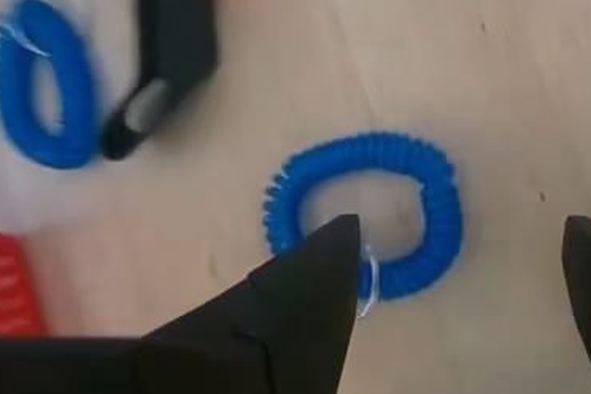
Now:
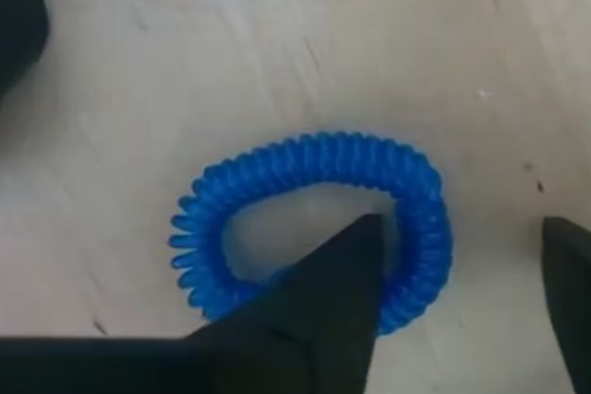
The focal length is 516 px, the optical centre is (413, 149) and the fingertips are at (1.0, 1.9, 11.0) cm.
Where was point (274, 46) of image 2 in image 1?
[353, 75]
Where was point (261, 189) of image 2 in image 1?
[328, 170]
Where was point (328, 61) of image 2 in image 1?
[388, 86]
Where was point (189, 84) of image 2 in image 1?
[295, 99]
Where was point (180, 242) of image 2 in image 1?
[271, 206]
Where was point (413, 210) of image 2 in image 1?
[430, 192]
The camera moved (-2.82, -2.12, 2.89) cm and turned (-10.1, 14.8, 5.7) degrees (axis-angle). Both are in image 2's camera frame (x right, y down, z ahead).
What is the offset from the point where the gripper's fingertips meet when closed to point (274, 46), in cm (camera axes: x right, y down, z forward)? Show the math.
Match in image 1: (353, 75)
Lens distortion: small
With the camera's turn undone = (353, 75) rotated by (10.1, -14.8, -5.7) degrees = (191, -16)
Parallax in x = 191 - 274 = -83 px
Pixels from centre = 191 - 413 = -222 px
Depth = (focal length * move right - pixels from centre * move ahead) / parallax = (516 * (-2.82) - (-222) * 2.89) / (-83) = (-1455.12 - (-641.58)) / (-83) = -813.54 / (-83) = 9.8 cm
Right of the camera = (x - centre x) * depth / focal length = (274 - 413) * 9.8 / 516 = -2.6 cm
Down from the camera = (y - centre y) * depth / focal length = (46 - 149) * 9.8 / 516 = -2.0 cm
Offset = (right, down, depth) - fingertips = (-2.6, -2.0, 9.8) - (1.0, 1.9, 11.0) = (-3.6, -3.9, -1.2) cm
Between the fingers? no
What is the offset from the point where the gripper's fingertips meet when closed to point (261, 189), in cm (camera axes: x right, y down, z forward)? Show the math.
Match in image 1: (328, 170)
Lens distortion: small
With the camera's turn undone = (328, 170) rotated by (10.1, -14.8, -5.7) degrees = (178, 92)
Parallax in y = 92 - 189 = -97 px
Pixels from centre = 92 - 149 = -57 px
Depth = (focal length * move down - pixels from centre * move ahead) / parallax = (516 * (-2.12) - (-57) * 2.89) / (-97) = (-1093.92 - (-164.73)) / (-97) = -929.19 / (-97) = 9.6 cm
Right of the camera = (x - centre x) * depth / focal length = (261 - 413) * 9.6 / 516 = -2.8 cm
Down from the camera = (y - centre y) * depth / focal length = (189 - 149) * 9.6 / 516 = 0.7 cm
Offset = (right, down, depth) - fingertips = (-2.8, 0.7, 9.6) - (1.0, 1.9, 11.0) = (-3.8, -1.2, -1.4) cm
Between the fingers? maybe
